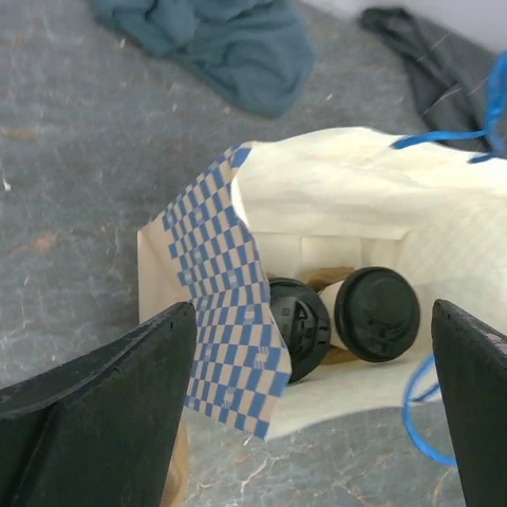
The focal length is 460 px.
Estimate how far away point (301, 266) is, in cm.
54.3
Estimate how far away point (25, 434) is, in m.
0.063
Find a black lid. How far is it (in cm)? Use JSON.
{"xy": [377, 303], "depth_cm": 41.9}
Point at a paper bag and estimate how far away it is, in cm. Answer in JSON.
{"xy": [337, 200], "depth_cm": 39.8}
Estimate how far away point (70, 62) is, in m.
0.440
